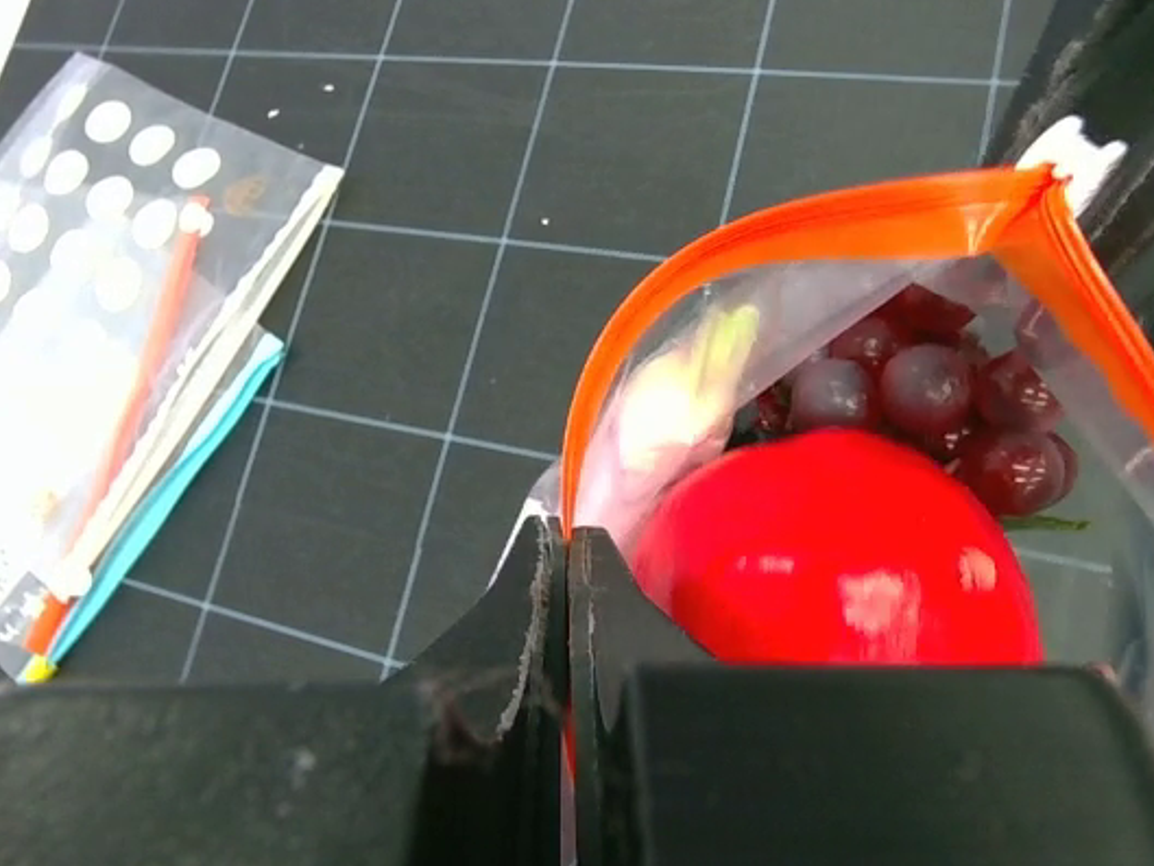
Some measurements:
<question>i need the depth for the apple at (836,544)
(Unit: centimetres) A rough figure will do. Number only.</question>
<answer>13</answer>
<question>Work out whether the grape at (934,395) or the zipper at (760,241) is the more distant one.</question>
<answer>grape</answer>
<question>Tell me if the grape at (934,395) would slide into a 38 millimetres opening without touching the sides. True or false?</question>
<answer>True</answer>
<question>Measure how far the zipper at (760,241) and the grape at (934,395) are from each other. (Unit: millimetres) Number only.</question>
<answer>48</answer>
